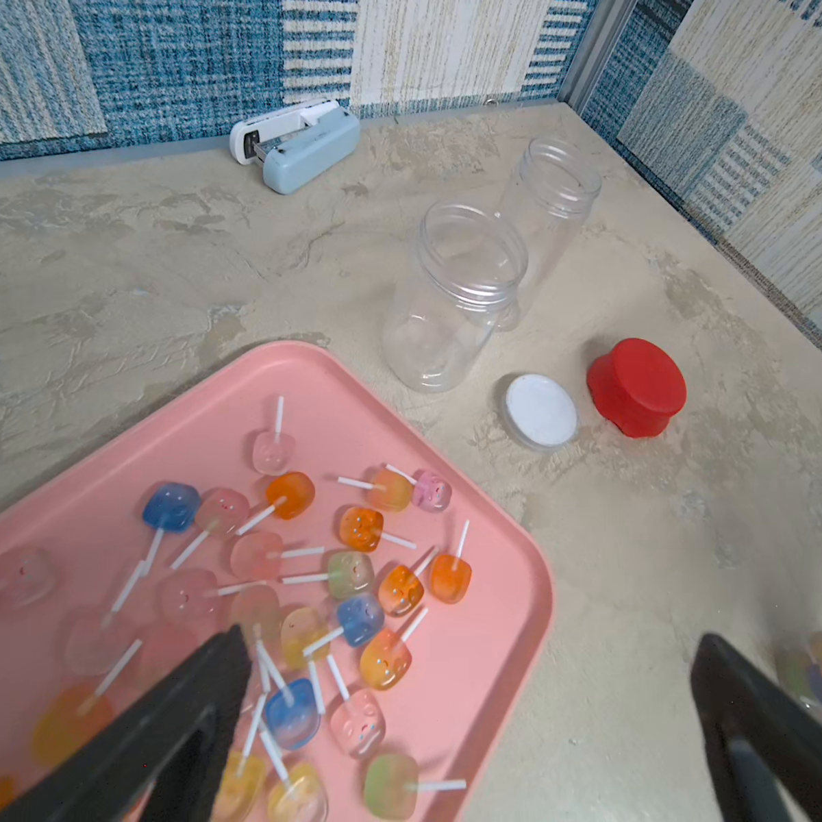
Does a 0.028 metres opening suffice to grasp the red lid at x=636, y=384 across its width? nope
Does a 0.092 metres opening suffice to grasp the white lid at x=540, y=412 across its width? yep
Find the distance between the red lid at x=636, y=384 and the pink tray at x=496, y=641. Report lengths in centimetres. 19.2 centimetres
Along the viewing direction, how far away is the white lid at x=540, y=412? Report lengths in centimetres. 31.7 centimetres
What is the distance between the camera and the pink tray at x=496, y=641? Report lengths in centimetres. 24.0 centimetres
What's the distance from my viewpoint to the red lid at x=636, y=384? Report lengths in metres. 0.335 metres
